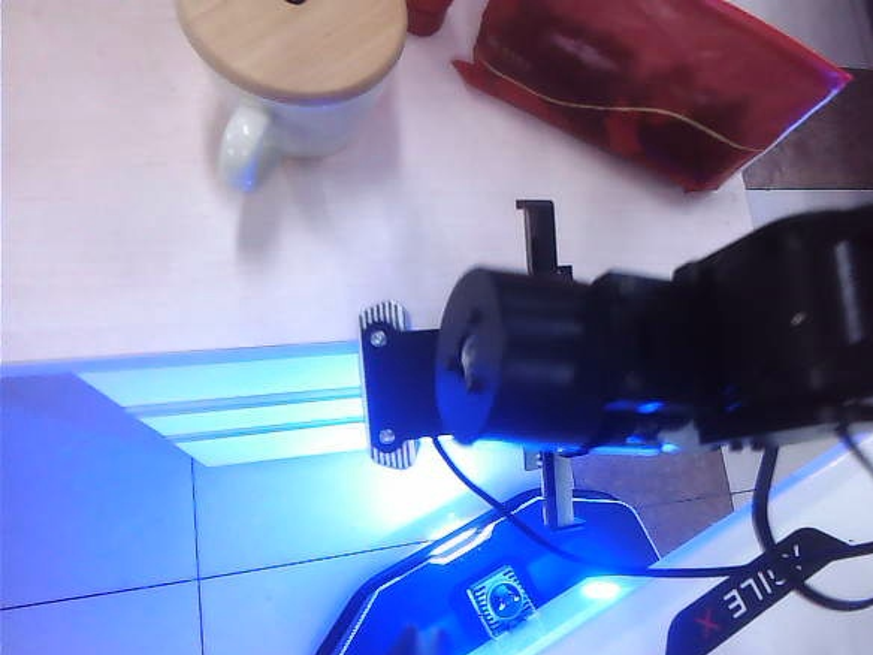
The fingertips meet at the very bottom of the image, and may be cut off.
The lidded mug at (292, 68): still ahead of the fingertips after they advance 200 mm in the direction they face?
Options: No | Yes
Yes
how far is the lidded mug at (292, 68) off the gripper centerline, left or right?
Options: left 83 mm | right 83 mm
left 83 mm
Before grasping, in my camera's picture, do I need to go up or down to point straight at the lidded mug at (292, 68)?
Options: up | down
up
